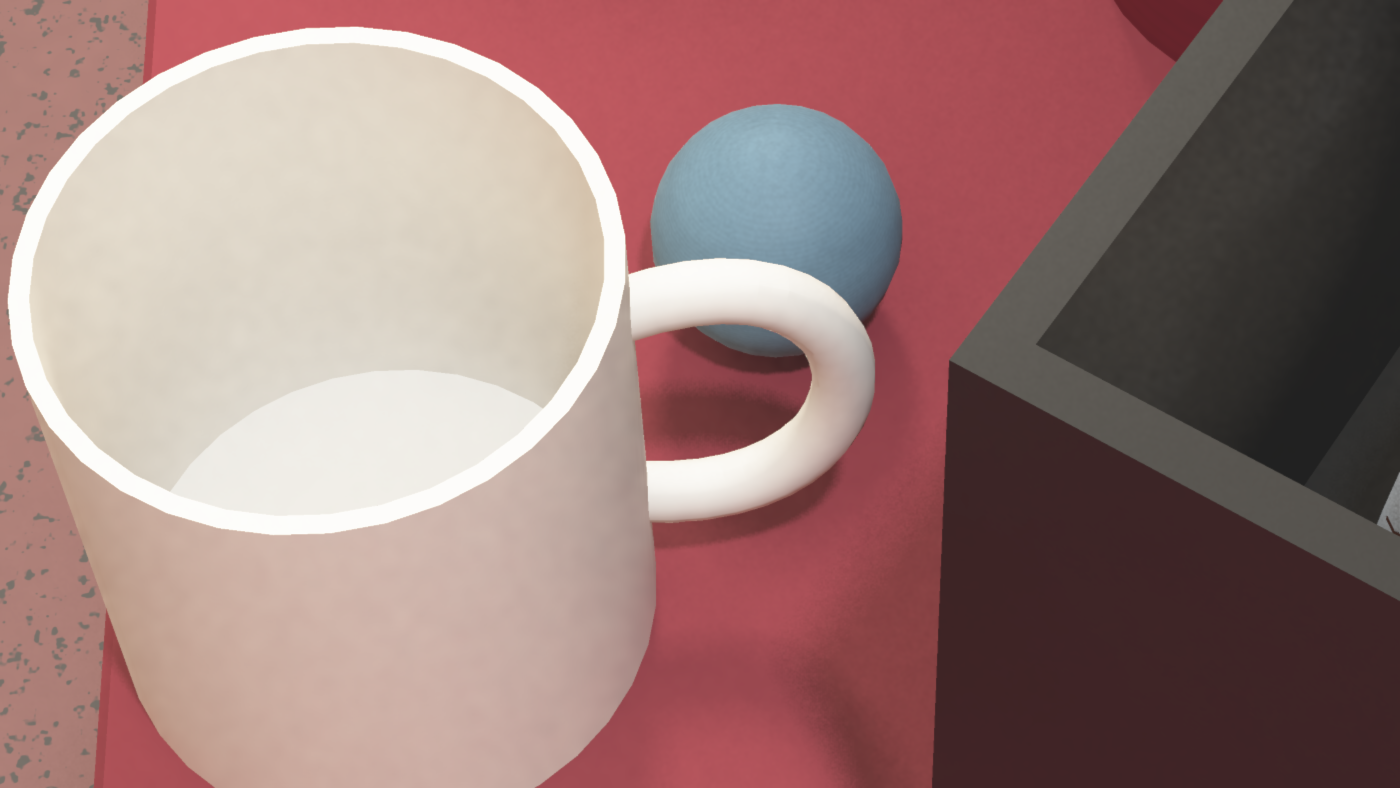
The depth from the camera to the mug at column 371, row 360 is 602 millimeters.
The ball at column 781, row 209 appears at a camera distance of 575 millimeters.
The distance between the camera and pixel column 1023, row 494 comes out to 416 millimeters.
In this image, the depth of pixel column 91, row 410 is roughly 547 millimeters.
